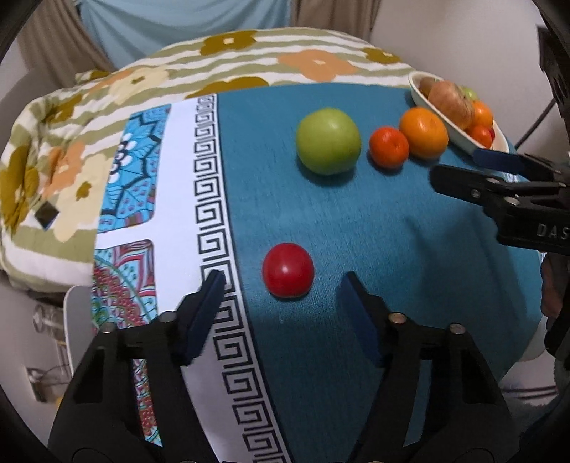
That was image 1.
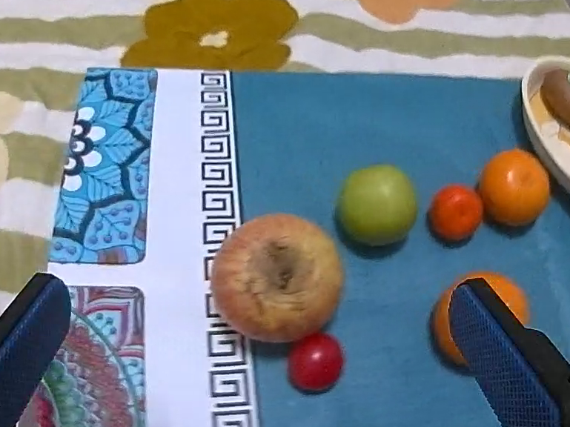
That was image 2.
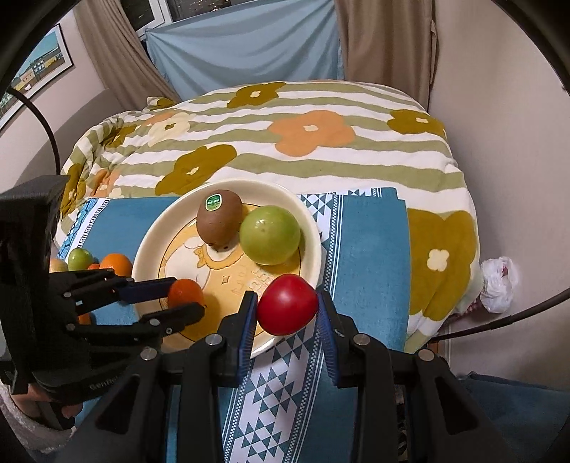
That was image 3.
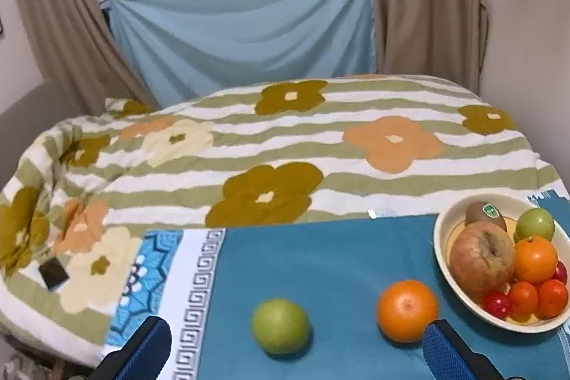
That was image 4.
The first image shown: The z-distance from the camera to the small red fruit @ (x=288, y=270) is 11.8cm.
